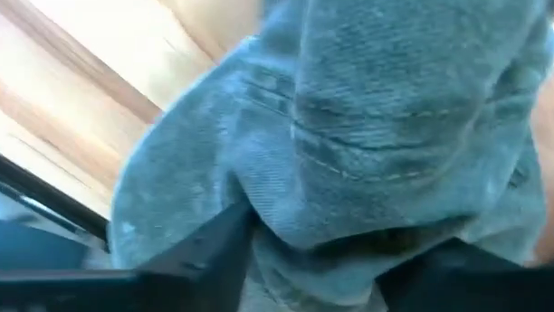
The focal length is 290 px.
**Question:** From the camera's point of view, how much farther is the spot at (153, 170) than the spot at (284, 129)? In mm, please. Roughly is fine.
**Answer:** about 43 millimetres

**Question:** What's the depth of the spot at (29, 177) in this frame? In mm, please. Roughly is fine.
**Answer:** about 186 millimetres

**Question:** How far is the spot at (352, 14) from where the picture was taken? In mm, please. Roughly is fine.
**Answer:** about 63 millimetres

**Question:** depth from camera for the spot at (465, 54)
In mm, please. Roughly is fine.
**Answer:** about 61 millimetres

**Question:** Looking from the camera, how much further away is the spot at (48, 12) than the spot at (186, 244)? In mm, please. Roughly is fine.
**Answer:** about 59 millimetres

